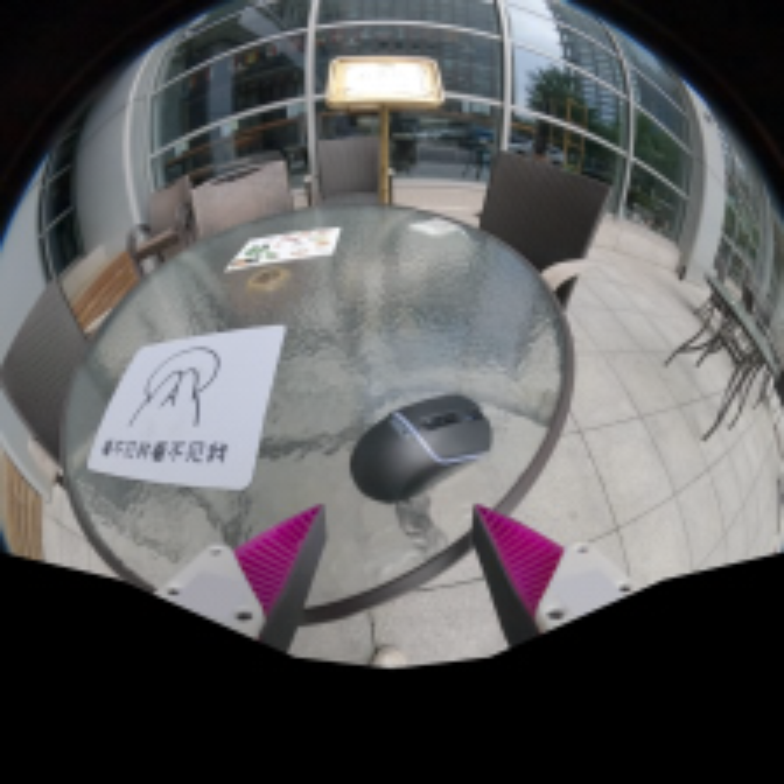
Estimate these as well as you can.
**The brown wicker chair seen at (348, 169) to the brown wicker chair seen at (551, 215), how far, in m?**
1.850 metres.

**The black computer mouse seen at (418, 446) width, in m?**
0.059 metres.

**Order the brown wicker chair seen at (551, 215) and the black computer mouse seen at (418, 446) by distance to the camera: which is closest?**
The black computer mouse.

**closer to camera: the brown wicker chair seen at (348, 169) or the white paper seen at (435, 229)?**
The white paper.

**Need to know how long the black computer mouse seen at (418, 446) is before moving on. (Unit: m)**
0.110 metres.

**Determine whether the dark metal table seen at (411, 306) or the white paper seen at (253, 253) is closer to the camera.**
The dark metal table.

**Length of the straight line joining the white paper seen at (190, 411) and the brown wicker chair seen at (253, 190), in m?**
1.367 metres.

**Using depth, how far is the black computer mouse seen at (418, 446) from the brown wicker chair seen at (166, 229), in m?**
3.280 metres.

